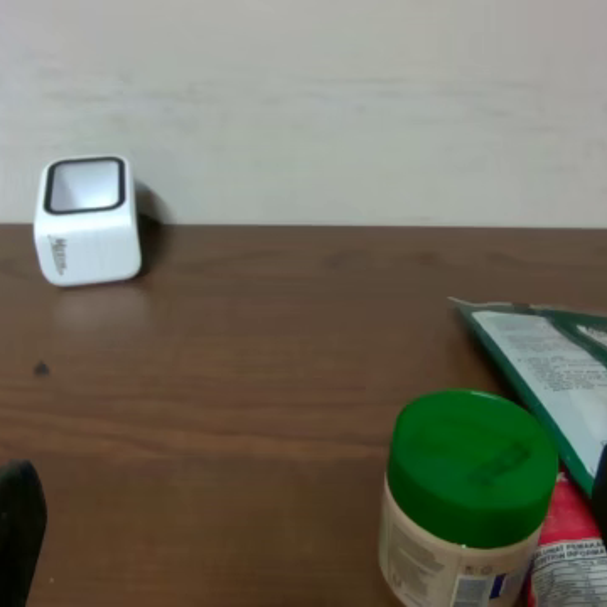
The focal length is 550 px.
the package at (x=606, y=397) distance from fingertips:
25.9 centimeters
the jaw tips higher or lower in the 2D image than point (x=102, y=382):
lower
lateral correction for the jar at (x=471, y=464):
right
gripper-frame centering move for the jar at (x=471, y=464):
right by 6.2 centimeters / down by 7.2 centimeters
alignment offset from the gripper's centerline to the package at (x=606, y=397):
right by 16.1 centimeters / down by 9.9 centimeters
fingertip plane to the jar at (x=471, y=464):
9.2 centimeters
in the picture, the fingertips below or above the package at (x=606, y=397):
below
